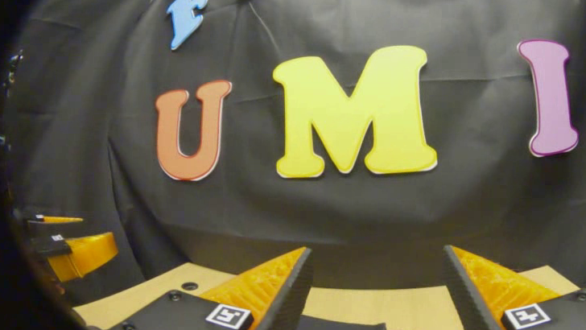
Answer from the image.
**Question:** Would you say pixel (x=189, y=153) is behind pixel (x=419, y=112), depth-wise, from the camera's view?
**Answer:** yes

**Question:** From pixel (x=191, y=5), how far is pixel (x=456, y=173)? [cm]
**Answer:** 143.5

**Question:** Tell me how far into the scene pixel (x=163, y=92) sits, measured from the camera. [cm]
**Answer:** 99.4

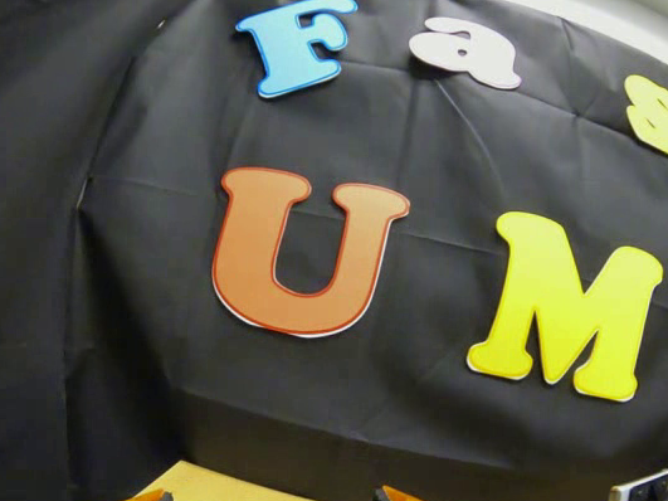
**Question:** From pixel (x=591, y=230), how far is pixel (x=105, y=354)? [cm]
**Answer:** 90.1

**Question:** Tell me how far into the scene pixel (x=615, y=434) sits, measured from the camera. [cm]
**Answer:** 52.2

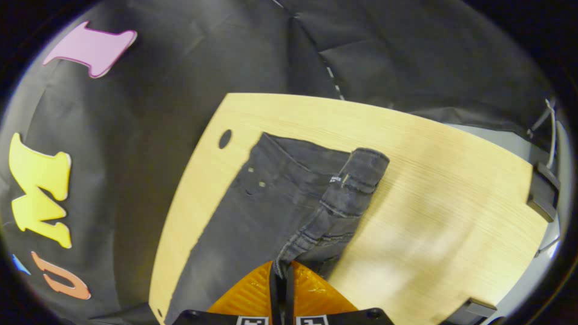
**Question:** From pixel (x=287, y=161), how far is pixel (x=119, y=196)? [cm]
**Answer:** 51.7

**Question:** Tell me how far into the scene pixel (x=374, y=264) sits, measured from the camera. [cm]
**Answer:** 18.2

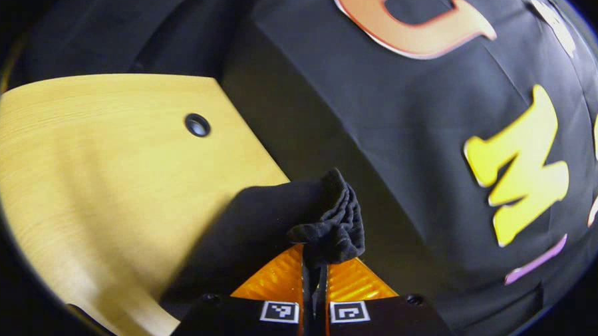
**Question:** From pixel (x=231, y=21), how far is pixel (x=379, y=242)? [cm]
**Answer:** 66.2

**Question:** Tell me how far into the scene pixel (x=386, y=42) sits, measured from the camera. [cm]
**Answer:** 28.1

